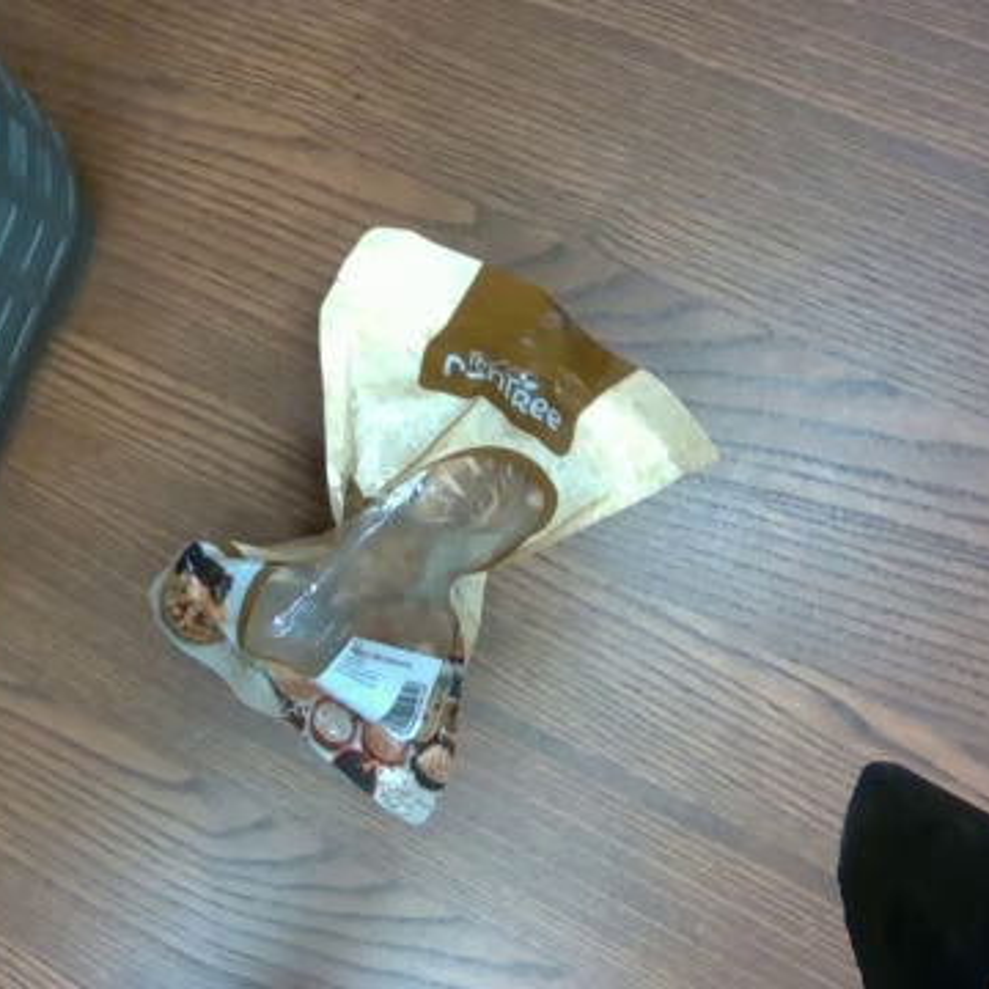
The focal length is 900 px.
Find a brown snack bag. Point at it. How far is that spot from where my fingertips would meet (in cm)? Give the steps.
Where the fingertips would meet: pixel (355, 814), depth ≈ 9.5 cm
Brown snack bag: pixel (504, 435), depth ≈ 32.7 cm
Ahead = object depth - fingertip depth = 32.7 - 9.5 = 23.2 cm
Right of the fingertips ≈ 5.2 cm
Down from the fingertips ≈ -5.7 cm
Distance = √(ahead² + right² + down²) = √(23.2² + 5.2² + (-5.7)²) = 24.4 cm
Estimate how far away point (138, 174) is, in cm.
40.8
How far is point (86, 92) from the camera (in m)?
0.41
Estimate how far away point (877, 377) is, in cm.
36.0
